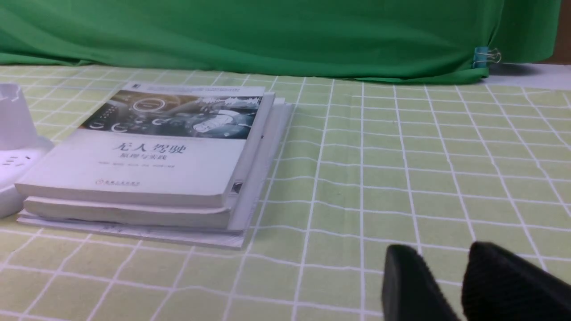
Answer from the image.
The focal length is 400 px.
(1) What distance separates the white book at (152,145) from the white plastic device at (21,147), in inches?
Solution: It comes to 5.6 inches.
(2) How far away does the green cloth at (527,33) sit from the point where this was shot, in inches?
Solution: I'd estimate 24.3 inches.
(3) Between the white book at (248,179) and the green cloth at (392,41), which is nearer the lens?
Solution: The white book, I think.
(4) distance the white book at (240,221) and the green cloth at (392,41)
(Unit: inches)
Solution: Roughly 16.5 inches in a straight line.
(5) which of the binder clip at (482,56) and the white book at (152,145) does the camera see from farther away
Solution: The binder clip is further.
